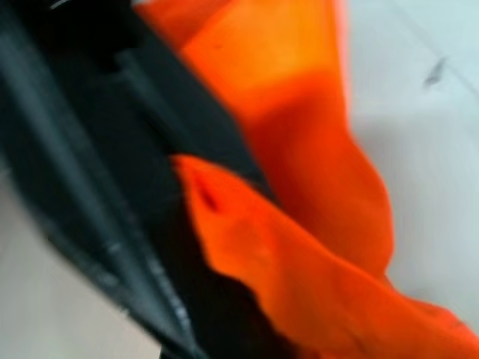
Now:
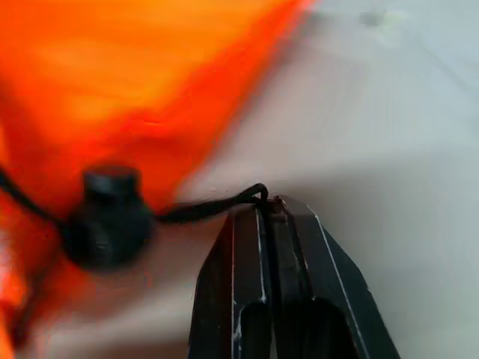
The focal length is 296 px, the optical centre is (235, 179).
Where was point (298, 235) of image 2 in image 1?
on the gripper
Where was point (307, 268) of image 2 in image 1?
on the gripper
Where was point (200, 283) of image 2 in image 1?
on the gripper
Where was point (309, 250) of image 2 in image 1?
on the gripper
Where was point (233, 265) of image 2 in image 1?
on the gripper
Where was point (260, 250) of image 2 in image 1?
on the gripper
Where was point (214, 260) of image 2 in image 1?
on the gripper
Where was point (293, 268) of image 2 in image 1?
on the gripper
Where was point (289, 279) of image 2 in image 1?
on the gripper
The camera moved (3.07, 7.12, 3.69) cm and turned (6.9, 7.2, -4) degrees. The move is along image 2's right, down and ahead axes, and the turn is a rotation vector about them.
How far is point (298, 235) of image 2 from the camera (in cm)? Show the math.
Match in image 1: it moves with the camera, so can't triangulate
Estimated depth ≈ 6.7 cm
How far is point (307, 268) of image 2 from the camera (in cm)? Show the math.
Match in image 1: it moves with the camera, so can't triangulate
Estimated depth ≈ 6.0 cm
